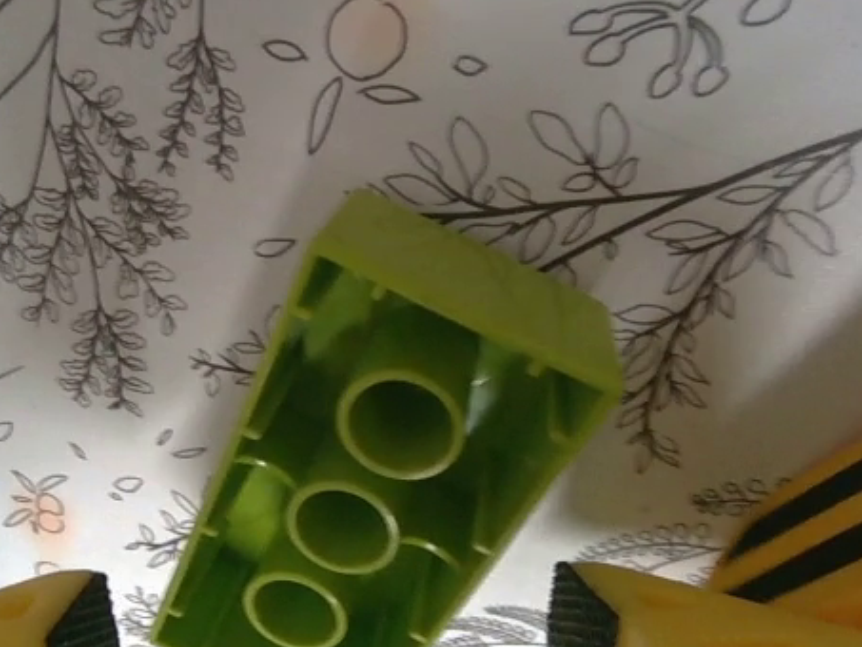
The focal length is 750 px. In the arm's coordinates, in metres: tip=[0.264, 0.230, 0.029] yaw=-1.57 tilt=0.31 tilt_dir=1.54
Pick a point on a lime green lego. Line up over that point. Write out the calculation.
Lime green lego: at (434, 379)
Spot straight below the gripper: (332, 600)
Error right in the picture ≈ 0.012 m
Error up in the picture ≈ 0.035 m
Picture right, in the arm's axes = (cos(yaw), sin(yaw)) = (cos(-1.57), sin(-1.57)) = (0.001, -1.000)
Picture up, in the arm's axes = (-sin(yaw), cos(yaw)) = (1.000, 0.001)
Move = error right × picture right + error up × picture up = 0.012 × (0.001, -1.000) + 0.035 × (1.000, 0.001) = (0.035, -0.012) m
New position = tip + move = (0.264, 0.230) + (0.035, -0.012) = (0.299, 0.218) m
Distance to move = √(0.035² + (-0.012)²) = 0.037 m
Lined up before the move (within 0.02 m)? 0.037 ≥ 0.02, so no
